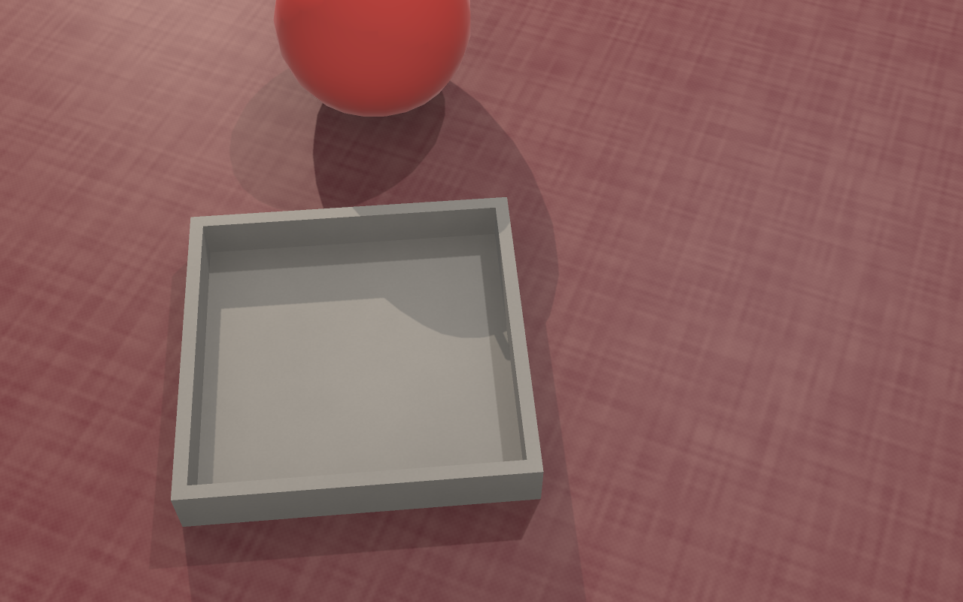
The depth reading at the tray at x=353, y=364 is 0.370 metres.
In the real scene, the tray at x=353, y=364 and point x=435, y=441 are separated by 0.037 metres, point to point.
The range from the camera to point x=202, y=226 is 0.385 metres.
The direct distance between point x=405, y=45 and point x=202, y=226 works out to 0.088 metres.
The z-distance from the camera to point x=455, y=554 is 0.337 metres.
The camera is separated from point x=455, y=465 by 0.335 metres.
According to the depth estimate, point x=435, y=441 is 0.354 metres from the camera.
